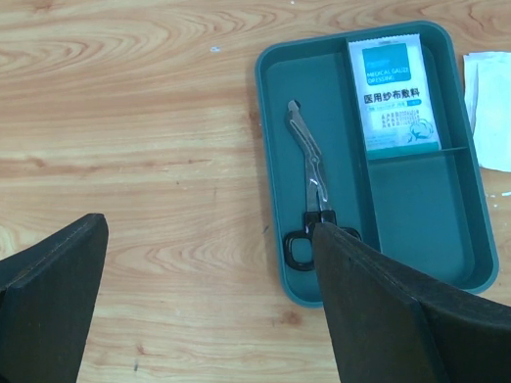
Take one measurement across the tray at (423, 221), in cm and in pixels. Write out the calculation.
Actual size: about 15.8 cm
Opposite edges: (269, 179), (475, 153)
Size in pixels = sqrt((475 - 269)^2 + (179 - 153)^2) = 208 px
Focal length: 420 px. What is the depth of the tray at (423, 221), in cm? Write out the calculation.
Distance = focal length * actual size / size in pixels = 420 * 15.8 / 208 = 31.9 cm
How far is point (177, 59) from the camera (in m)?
0.398
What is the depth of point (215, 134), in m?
0.380
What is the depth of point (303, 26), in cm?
38.2
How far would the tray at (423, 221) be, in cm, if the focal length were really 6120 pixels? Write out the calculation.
Distance = focal length * actual size / size in pixels = 6120 * 15.8 / 208 = 464.9 cm
